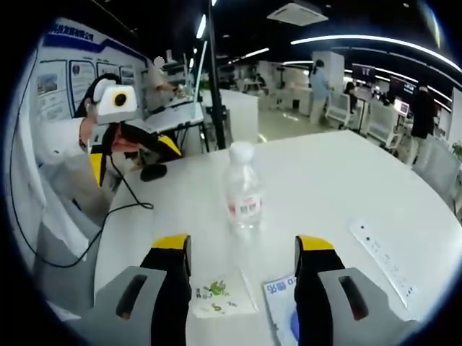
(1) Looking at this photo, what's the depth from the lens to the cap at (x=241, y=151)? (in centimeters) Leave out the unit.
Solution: 18.5
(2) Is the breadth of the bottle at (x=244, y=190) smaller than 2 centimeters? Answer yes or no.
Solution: no
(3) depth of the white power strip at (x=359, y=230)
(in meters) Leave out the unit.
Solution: 0.234
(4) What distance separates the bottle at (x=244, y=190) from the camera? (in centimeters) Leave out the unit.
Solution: 20.6
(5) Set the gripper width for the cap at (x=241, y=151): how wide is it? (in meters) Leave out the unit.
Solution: 0.030
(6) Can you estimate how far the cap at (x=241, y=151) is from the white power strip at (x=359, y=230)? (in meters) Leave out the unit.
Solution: 0.308
